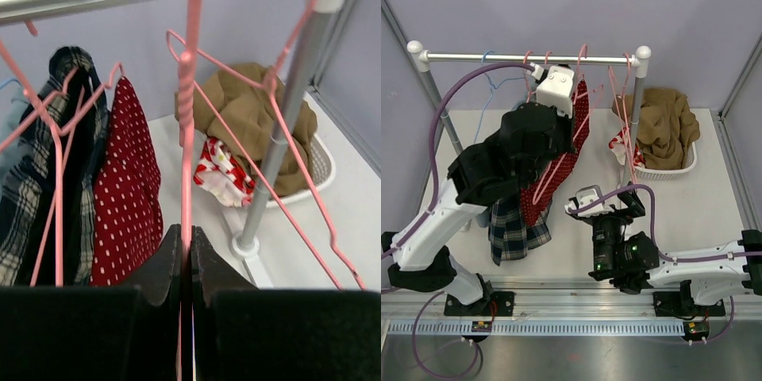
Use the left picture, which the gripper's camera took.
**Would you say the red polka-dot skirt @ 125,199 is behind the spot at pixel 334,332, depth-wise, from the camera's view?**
yes

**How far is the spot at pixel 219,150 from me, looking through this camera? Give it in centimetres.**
about 60.6 cm

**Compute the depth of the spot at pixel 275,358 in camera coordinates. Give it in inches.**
about 1.2 in

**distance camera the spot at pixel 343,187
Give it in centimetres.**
about 72.1 cm

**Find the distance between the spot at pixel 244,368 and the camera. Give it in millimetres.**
about 29 mm

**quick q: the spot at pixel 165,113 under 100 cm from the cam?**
yes

